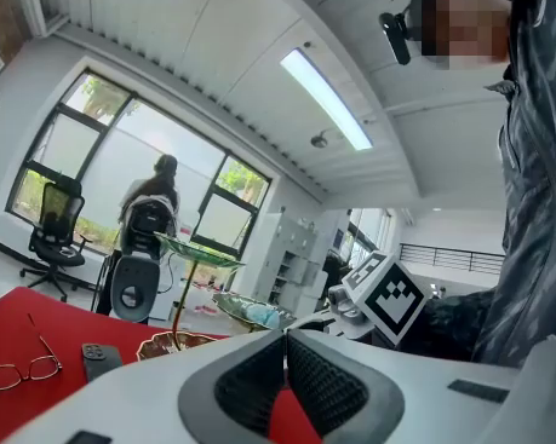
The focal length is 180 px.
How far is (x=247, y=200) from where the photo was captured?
3246mm

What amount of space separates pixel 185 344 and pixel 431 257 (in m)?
6.731

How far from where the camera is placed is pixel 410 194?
2.479m

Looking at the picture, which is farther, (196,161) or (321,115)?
(196,161)

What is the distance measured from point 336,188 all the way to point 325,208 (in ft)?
1.692

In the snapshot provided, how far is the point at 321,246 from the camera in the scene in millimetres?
3516

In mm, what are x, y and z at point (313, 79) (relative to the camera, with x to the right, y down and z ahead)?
(278, -1192, 1307)

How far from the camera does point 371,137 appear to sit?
6.798 ft

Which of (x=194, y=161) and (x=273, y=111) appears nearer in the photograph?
(x=273, y=111)

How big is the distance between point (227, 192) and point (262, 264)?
133.0cm

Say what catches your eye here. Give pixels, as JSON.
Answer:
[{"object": "tiered green dish stand", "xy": [198, 249]}, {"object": "black phone", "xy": [99, 356]}, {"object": "dark patterned sleeve", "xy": [554, 192]}]

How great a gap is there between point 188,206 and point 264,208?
1.271m

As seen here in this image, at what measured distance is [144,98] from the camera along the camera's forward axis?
6.988 ft

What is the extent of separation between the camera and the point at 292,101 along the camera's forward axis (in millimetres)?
2016

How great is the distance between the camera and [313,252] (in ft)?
11.124

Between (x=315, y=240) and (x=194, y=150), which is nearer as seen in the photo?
(x=194, y=150)

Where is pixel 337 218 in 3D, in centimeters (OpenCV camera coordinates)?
(143.9, -9.9, 431.2)

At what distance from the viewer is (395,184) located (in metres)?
2.705
